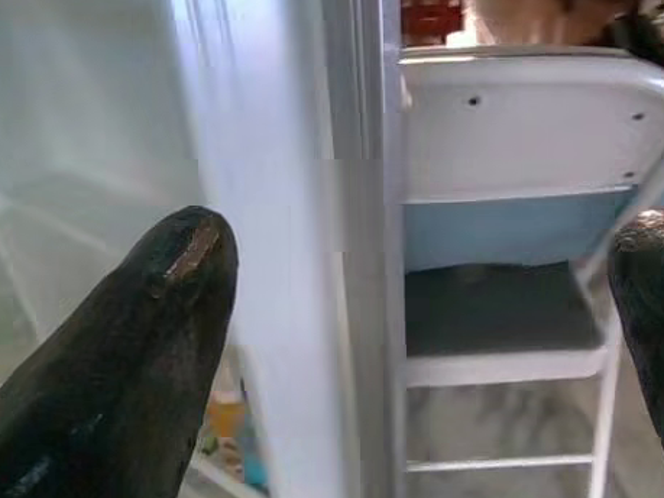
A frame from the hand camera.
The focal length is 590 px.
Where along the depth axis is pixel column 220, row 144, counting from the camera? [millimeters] 287 mm.
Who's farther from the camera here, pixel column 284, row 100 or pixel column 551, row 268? Pixel column 551, row 268.
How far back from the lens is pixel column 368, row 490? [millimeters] 495 mm.
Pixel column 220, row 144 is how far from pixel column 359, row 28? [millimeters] 88 mm.
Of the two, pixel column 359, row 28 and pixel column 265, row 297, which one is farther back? Pixel column 265, row 297.
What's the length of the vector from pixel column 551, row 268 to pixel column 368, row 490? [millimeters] 419 mm.
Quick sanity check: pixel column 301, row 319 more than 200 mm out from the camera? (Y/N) Y.
